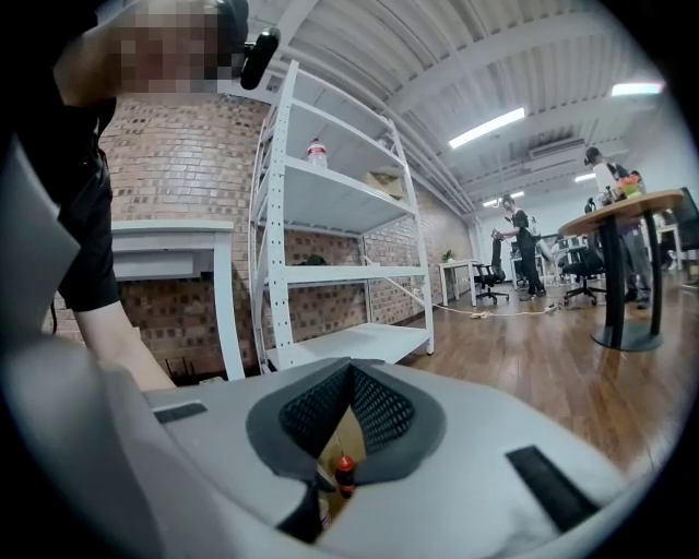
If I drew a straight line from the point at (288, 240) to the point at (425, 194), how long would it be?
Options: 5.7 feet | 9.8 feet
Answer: 9.8 feet
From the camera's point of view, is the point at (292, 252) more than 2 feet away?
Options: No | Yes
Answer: Yes
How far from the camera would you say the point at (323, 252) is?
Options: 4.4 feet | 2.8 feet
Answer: 4.4 feet
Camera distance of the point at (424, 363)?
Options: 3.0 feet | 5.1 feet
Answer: 3.0 feet
